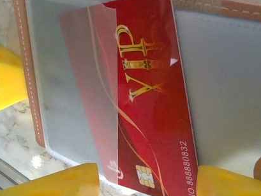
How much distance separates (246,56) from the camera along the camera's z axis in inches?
2.82

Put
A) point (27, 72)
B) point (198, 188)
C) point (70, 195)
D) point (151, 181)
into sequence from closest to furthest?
point (70, 195)
point (198, 188)
point (151, 181)
point (27, 72)

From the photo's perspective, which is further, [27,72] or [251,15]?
[27,72]

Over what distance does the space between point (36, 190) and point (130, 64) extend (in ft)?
0.162

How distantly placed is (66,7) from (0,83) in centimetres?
7.5

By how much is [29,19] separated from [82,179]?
78mm

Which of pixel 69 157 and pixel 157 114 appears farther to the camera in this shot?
pixel 69 157

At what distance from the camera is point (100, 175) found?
0.135 meters

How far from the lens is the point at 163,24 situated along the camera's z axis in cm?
7.8

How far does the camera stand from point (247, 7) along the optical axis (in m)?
0.071

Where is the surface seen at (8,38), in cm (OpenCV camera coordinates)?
(-7.4, -3.7, 15.6)

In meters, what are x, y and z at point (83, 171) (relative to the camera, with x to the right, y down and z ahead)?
(-0.015, 0.024, 0.085)

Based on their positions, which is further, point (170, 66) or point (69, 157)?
point (69, 157)

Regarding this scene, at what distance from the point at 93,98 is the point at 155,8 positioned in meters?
0.052

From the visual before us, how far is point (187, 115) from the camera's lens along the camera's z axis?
0.285 feet

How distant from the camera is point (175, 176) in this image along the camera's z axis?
10.1 cm

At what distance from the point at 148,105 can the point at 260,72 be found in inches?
1.58

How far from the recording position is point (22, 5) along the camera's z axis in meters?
0.119

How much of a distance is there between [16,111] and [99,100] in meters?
0.103

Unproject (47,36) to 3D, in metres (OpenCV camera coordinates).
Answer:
(-0.038, -0.028, 0.115)

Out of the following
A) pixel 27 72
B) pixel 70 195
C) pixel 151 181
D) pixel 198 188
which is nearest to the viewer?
pixel 70 195

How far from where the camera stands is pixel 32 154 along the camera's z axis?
0.202 m

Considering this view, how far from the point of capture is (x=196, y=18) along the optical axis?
0.075 m
